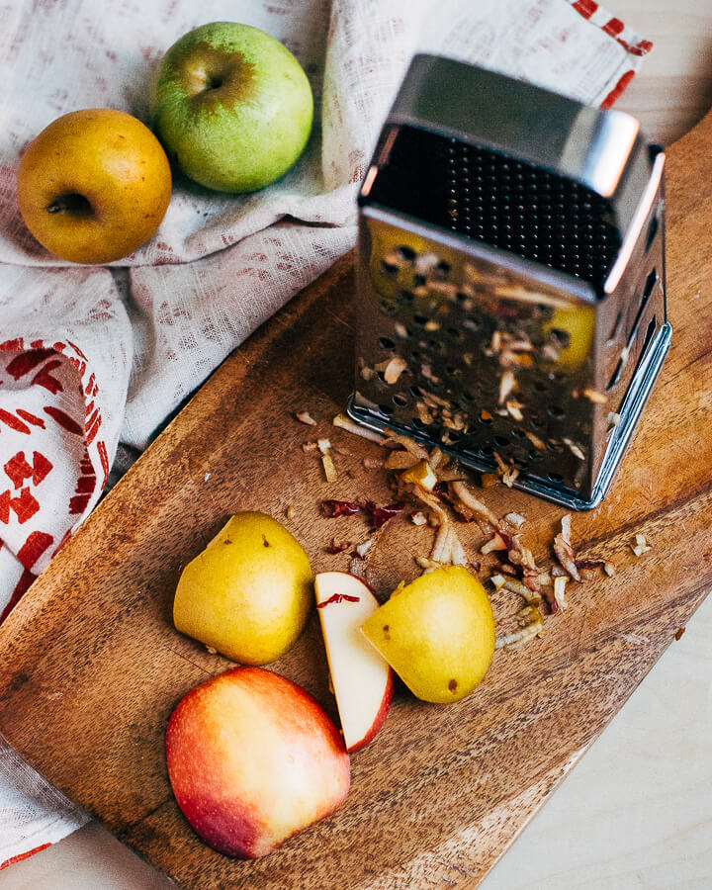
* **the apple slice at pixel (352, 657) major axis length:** 0.072 m
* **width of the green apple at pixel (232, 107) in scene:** 0.075 m
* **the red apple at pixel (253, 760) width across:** 0.071 m
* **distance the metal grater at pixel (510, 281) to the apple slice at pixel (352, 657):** 0.170 m
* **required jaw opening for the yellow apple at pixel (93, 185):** 0.072 m
